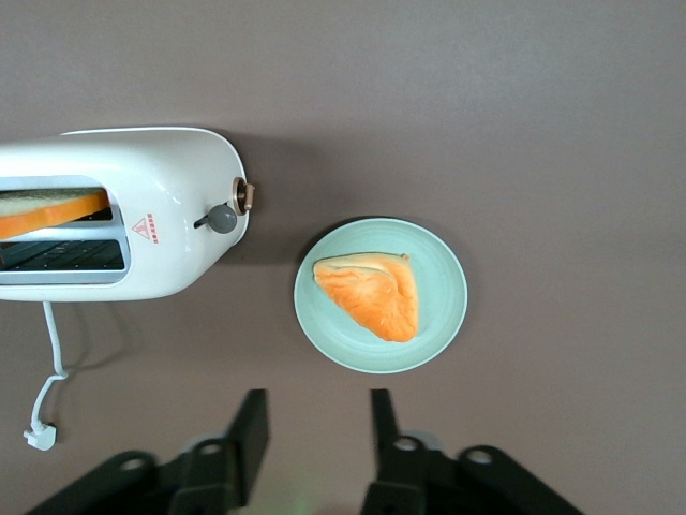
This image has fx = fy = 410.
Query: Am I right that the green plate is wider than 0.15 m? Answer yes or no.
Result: Yes
